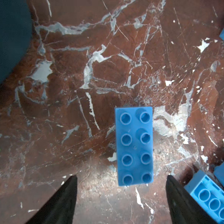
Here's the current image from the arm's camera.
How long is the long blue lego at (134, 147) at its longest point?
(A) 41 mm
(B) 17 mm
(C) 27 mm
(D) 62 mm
(D)

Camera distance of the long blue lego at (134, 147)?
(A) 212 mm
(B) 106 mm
(B)

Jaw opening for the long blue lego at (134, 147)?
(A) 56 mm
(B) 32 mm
(B)

